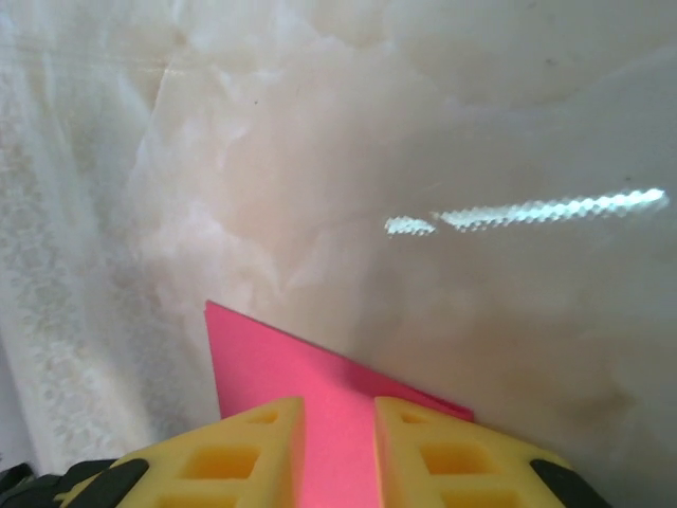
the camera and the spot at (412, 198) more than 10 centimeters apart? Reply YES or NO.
NO
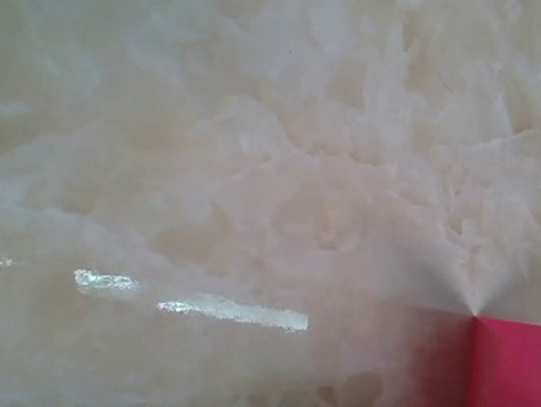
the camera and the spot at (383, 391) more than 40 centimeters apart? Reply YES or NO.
NO
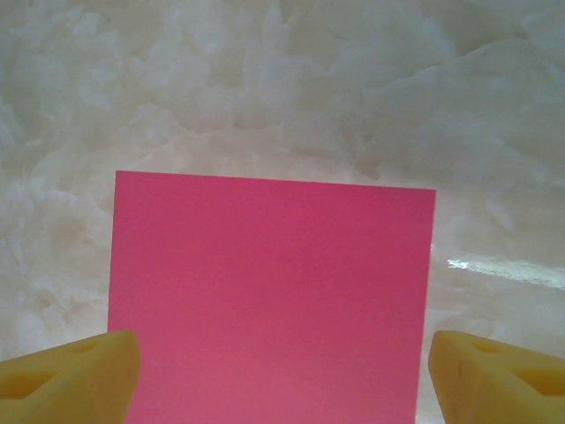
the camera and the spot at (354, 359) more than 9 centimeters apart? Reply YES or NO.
YES
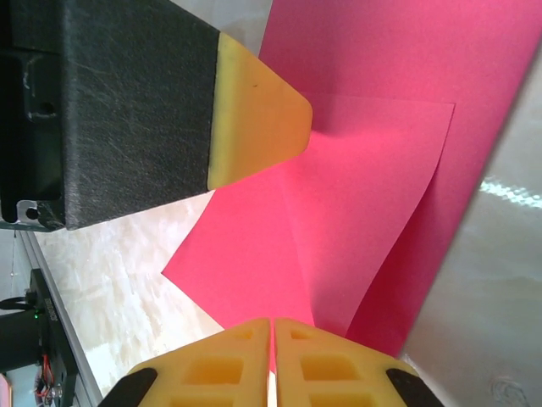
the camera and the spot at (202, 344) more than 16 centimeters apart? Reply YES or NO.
NO
